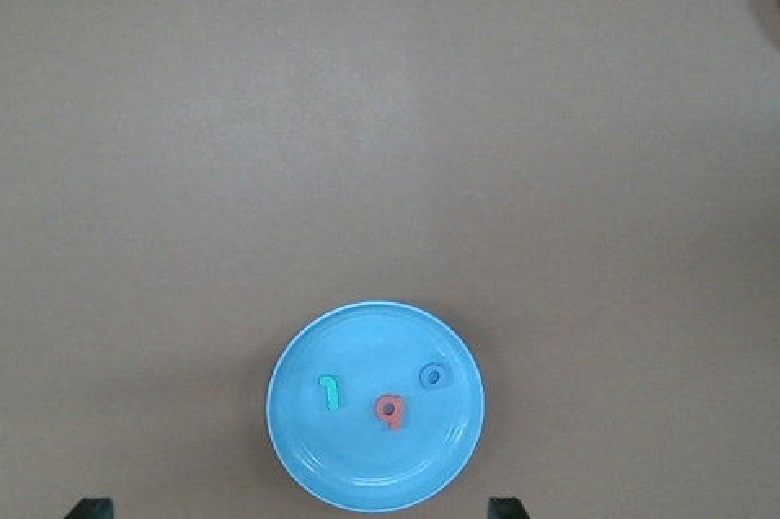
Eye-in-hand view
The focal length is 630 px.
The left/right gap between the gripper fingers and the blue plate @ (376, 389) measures 4.1 cm to the right.
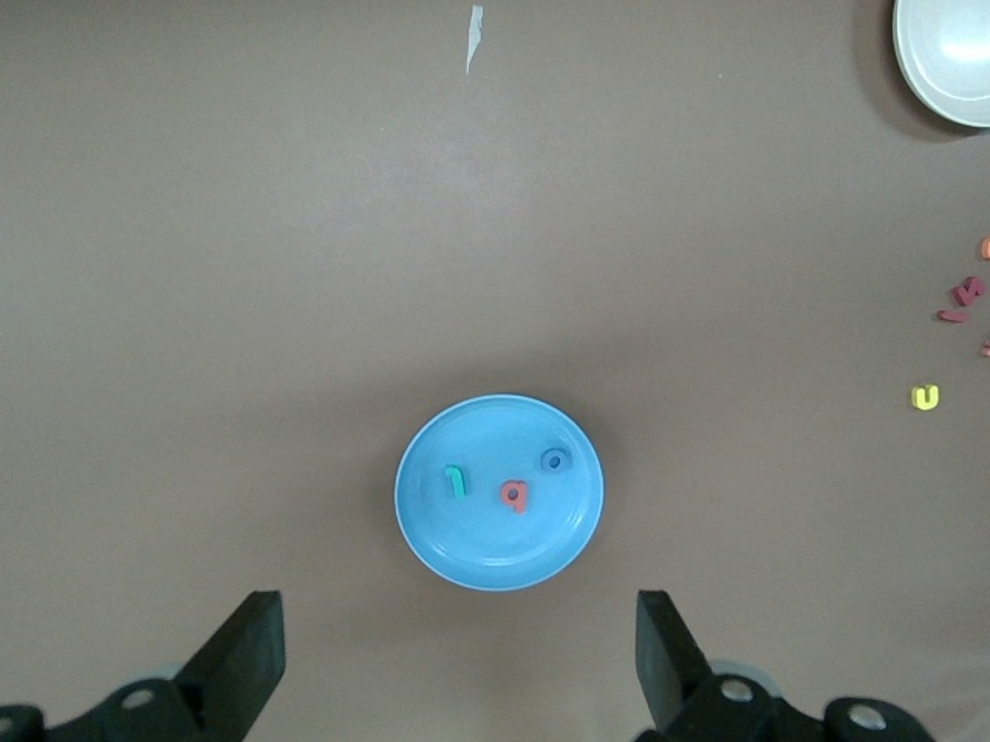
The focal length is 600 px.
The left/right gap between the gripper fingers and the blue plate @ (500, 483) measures 1.0 cm to the right.
